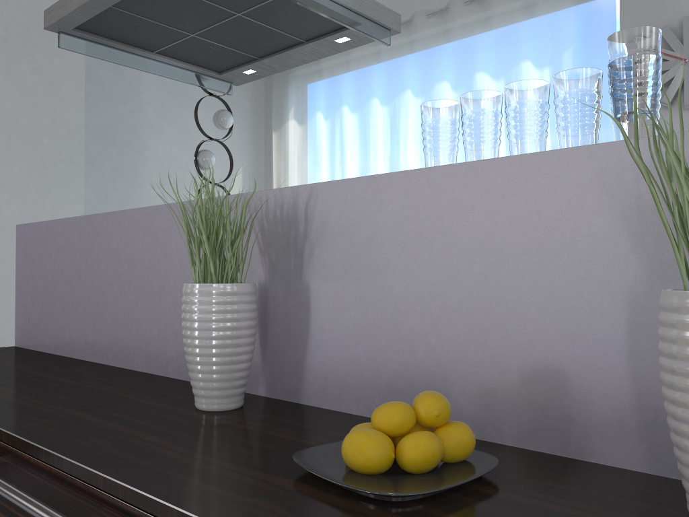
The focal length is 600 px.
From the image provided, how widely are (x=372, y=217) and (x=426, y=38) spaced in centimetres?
382

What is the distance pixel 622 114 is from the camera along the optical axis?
0.84 metres

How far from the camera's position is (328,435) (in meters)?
0.97

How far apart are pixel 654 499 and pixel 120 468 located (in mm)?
678

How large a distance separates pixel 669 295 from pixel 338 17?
1.66m

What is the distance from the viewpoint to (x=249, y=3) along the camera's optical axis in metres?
2.04

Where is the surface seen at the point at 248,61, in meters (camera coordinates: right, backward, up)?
(-0.42, -2.60, 0.86)

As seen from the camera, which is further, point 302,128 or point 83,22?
point 302,128

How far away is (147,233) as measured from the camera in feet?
5.27

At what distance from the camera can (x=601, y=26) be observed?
12.1ft

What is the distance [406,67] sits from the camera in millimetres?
4706

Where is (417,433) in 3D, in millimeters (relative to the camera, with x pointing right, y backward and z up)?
(92, -756, -221)

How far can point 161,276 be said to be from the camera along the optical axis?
156cm

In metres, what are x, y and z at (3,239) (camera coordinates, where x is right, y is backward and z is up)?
(-1.87, -3.27, 0.10)

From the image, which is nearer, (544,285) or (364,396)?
(544,285)

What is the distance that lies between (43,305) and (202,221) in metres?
1.20

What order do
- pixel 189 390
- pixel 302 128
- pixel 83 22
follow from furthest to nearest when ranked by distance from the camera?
pixel 302 128 > pixel 83 22 > pixel 189 390

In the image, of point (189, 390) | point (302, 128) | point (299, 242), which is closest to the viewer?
point (299, 242)

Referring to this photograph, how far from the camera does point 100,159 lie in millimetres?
4599

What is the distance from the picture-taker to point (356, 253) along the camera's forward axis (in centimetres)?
112

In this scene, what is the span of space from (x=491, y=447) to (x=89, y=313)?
4.46 feet

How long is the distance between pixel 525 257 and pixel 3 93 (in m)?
3.34
